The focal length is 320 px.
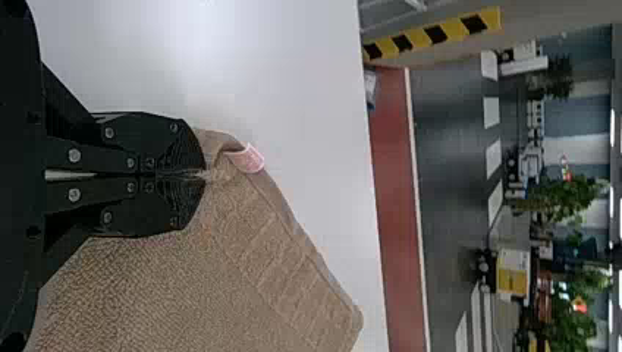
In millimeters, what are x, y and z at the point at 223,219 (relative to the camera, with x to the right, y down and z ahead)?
(-67, 34, 242)

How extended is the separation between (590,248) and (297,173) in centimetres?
678.6

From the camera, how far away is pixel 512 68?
738.6cm

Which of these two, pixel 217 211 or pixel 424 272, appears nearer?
pixel 217 211

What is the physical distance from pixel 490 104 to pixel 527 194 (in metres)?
2.961

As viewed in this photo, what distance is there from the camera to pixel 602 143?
1090.2 cm

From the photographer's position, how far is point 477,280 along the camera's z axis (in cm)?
492.4

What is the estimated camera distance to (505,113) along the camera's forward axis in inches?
304.60

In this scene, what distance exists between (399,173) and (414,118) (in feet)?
2.027

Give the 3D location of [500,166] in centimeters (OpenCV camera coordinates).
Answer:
(430.0, -18.5, 715.0)

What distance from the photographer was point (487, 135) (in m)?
5.863

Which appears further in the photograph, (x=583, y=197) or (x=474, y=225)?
(x=583, y=197)

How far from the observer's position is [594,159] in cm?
1101.7

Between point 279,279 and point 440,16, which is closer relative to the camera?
point 279,279

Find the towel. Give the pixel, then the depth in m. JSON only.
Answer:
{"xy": [242, 270], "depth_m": 0.255}

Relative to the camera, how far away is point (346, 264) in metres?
0.371

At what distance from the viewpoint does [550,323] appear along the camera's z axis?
8.088m

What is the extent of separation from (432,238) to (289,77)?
10.631 ft

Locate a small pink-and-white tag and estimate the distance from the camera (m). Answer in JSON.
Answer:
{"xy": [247, 157], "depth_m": 0.249}
